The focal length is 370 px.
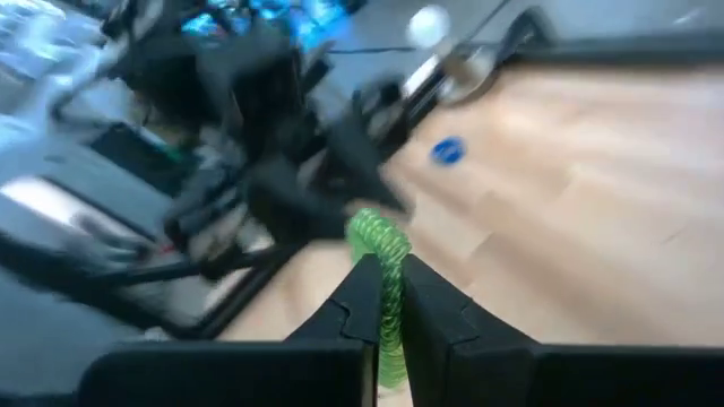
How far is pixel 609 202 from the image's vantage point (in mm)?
332

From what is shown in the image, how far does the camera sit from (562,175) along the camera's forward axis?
15.16 inches

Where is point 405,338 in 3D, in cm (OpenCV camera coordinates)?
(1.2, 3.3, 9.2)

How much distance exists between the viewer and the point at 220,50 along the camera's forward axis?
20.7cm

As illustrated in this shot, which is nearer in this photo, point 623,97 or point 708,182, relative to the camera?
point 708,182

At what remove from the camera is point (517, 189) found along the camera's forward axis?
41.5 cm

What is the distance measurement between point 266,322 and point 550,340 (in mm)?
444

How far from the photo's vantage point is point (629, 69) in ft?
1.351

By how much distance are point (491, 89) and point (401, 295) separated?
0.566 m

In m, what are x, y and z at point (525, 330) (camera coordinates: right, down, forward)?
(0.143, 0.107, 0.312)

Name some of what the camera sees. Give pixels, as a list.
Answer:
- green band (379, 242)

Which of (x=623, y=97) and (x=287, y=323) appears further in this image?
(x=287, y=323)

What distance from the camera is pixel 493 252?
15.11 inches

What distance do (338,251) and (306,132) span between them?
37.1 cm

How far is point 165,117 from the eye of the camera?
24.1cm

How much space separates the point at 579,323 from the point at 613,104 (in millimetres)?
255

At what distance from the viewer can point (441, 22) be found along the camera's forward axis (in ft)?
1.783

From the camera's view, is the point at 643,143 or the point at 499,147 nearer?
the point at 643,143
